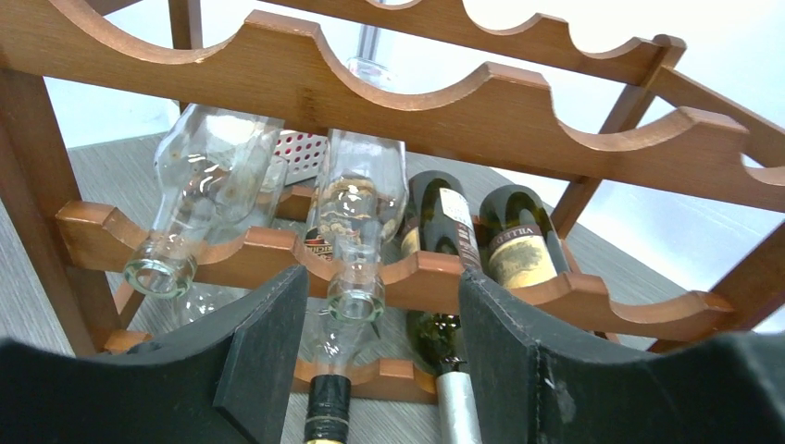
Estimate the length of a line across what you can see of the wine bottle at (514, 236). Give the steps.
True span: about 7.1 cm
Opposite edges: (488, 247), (551, 223)
Apparent span = sqrt((551 - 488)^2 + (247 - 223)^2) = 67 px
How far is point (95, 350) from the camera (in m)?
0.254
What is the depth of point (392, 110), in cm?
16.5
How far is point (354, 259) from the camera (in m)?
0.218
